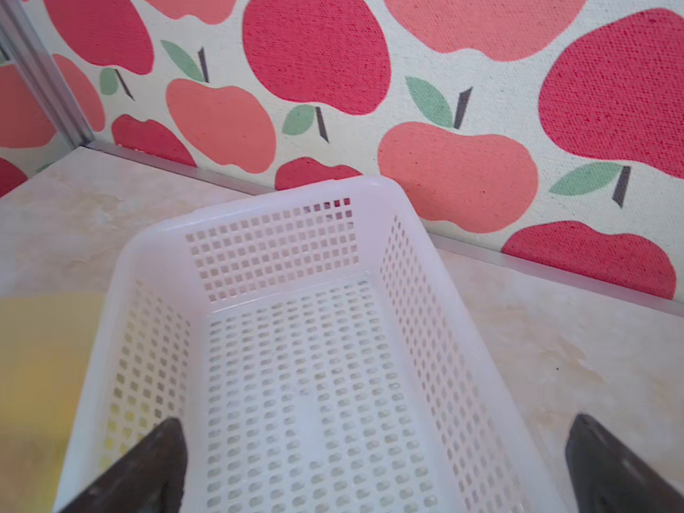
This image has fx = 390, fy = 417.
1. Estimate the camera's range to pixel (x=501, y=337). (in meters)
0.387 m
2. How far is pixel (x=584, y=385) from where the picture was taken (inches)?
13.7 in
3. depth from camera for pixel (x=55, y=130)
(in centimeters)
71.3 cm
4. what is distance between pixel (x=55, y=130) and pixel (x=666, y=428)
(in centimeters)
93.3 cm
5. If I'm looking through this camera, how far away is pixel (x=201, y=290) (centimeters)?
42.1 cm
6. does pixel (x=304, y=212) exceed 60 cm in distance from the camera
nope
